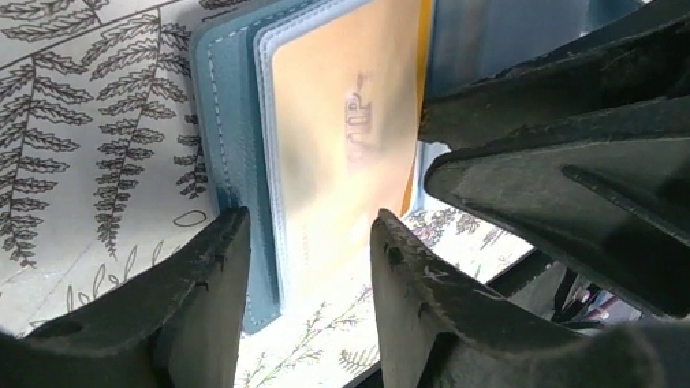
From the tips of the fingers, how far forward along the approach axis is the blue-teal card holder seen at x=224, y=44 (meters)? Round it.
0.01 m.

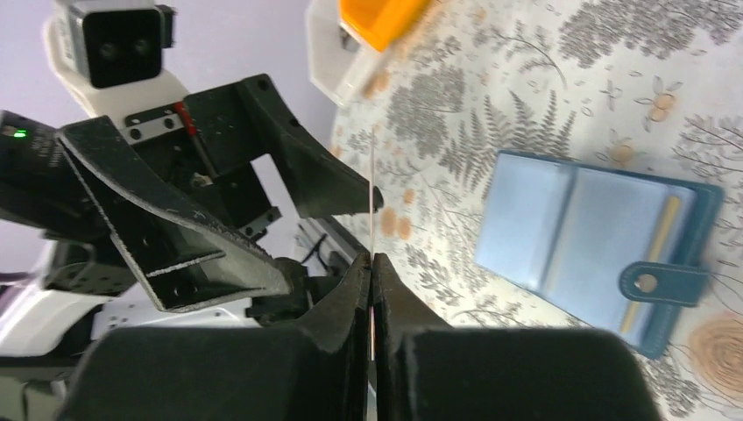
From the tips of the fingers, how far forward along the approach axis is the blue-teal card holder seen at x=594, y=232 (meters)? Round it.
0.07 m.

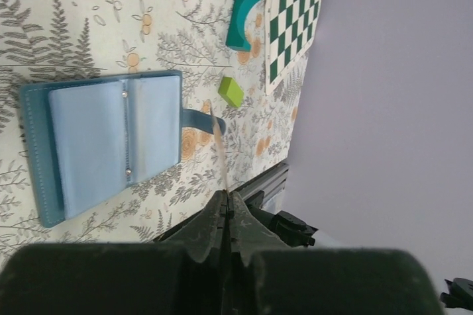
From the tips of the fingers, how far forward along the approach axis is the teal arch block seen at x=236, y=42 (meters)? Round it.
0.26 m.

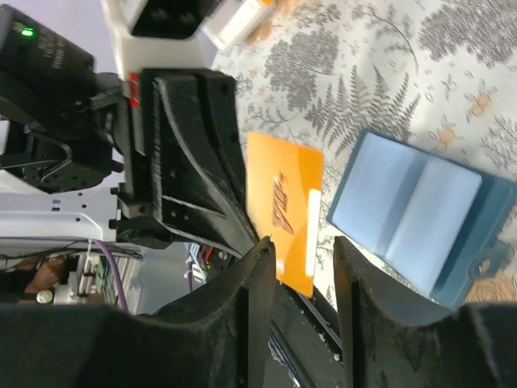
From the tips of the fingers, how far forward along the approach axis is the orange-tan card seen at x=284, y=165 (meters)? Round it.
0.05 m.

